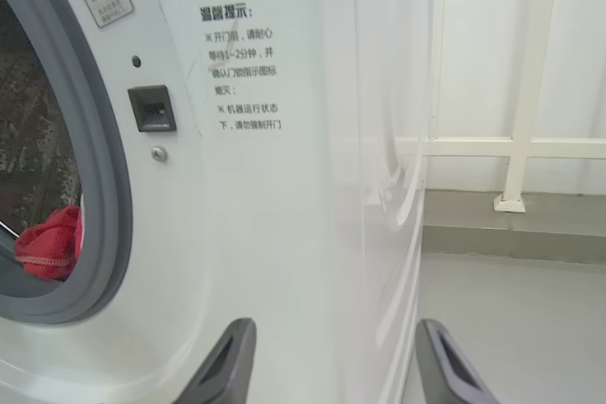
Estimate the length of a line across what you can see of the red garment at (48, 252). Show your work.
Actual size ≈ 5.6 cm
Opposite edges: (48, 218), (48, 278)
Size in pixels = 278 − 218 = 60 px
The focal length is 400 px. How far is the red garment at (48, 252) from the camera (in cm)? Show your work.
Depth = focal length × actual size ÷ size in pixels = 400 × 5.6 ÷ 60 = 37.3 cm
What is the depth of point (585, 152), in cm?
87.0
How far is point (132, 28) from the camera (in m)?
0.177
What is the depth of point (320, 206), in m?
0.173
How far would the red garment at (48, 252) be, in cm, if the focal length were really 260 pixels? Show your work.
Depth = focal length × actual size ÷ size in pixels = 260 × 5.6 ÷ 60 = 24.3 cm
